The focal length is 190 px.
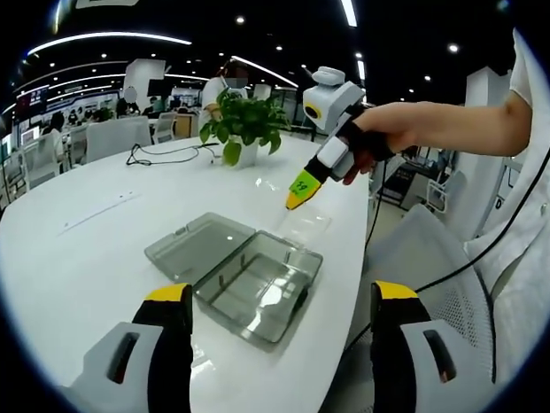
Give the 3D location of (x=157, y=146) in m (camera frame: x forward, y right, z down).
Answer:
(0.887, -0.687, -0.343)

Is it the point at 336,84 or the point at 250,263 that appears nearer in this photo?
the point at 336,84

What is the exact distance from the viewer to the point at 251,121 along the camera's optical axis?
603 millimetres

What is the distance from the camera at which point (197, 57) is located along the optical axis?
3669 millimetres

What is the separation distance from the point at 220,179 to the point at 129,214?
310 mm

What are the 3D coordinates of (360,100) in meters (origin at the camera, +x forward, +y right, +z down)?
(0.194, 0.110, -0.136)

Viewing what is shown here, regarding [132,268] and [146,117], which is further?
[146,117]

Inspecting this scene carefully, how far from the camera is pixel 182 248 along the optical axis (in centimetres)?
26.6

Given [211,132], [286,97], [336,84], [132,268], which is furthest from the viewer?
[286,97]

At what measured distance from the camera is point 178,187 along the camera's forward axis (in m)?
0.493

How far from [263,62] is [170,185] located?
540.2cm

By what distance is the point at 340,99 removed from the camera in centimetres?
18.7

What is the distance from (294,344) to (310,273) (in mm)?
119

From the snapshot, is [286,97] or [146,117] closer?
[146,117]

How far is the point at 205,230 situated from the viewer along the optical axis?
1.043ft

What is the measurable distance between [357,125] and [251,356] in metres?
0.288

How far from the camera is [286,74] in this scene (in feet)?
14.870

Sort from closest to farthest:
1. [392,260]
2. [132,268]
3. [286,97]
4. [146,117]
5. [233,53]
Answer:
[132,268] → [392,260] → [146,117] → [233,53] → [286,97]

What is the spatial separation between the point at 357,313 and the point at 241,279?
18.8 cm

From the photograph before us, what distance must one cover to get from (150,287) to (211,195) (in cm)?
31.2

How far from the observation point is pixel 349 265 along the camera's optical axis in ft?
1.052

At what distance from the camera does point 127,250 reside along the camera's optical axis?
0.251m

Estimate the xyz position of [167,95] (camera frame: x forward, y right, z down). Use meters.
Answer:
(2.835, -2.202, -2.244)
